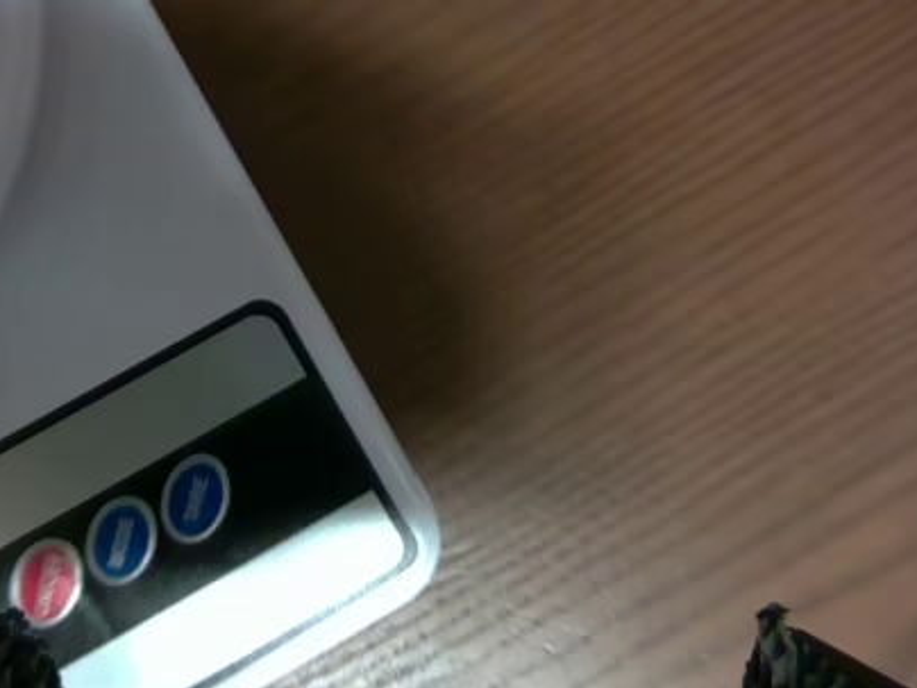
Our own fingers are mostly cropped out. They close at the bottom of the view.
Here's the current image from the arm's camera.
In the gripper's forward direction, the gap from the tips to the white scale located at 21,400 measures 3 centimetres.
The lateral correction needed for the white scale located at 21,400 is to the left.
